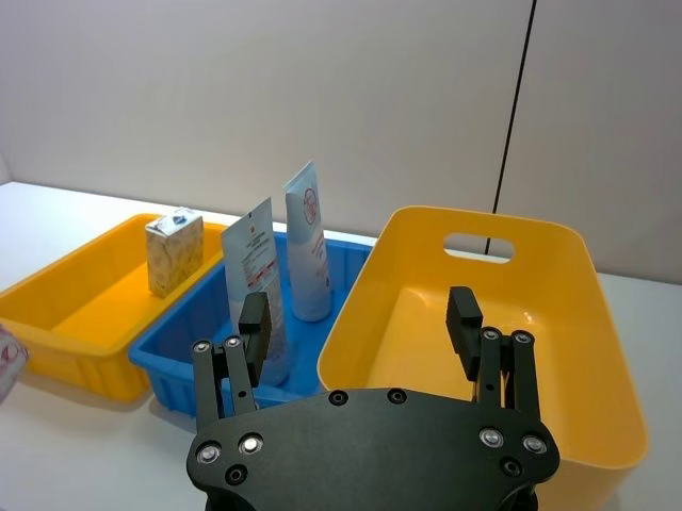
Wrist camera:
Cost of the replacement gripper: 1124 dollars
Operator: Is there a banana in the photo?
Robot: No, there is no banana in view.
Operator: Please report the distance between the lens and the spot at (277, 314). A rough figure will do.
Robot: 0.37m
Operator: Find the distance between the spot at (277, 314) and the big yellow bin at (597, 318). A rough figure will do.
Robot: 0.25m
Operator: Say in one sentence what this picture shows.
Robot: A black two-fingered gripper is held over a white table with plastic bins, some of which hold tubes or a small box.
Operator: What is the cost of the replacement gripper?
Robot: 1124 dollars
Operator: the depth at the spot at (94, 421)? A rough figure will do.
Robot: 0.37m
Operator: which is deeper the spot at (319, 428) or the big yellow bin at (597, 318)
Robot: the big yellow bin at (597, 318)
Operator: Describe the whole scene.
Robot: A white table stands against a pale wall with a thin dark line running down it. On the table are a shallow yellow bin with a small patterned box, a blue bin with two upright whitish tubes, and a deeper yellow-orange bin with a handle hole. A black gripper reaches in from the bottom, and part of another object shows at the left edge.
